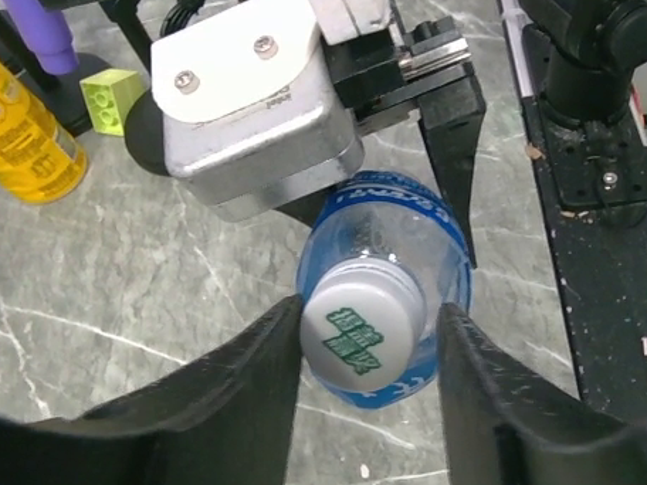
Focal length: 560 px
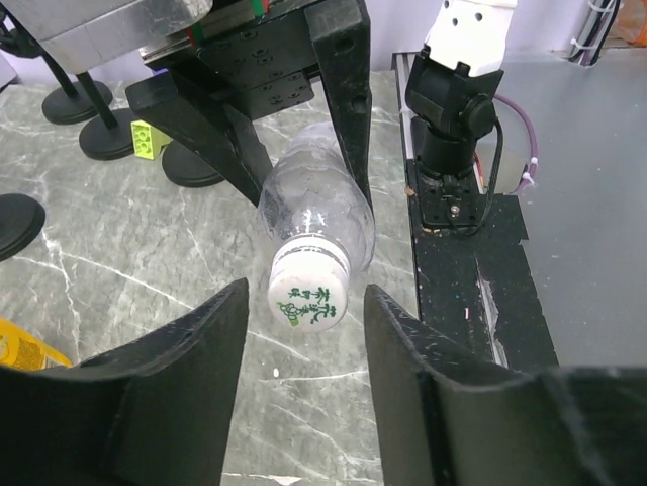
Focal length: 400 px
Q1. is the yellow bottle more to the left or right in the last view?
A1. Left.

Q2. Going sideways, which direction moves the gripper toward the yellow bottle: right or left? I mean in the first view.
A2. Left.

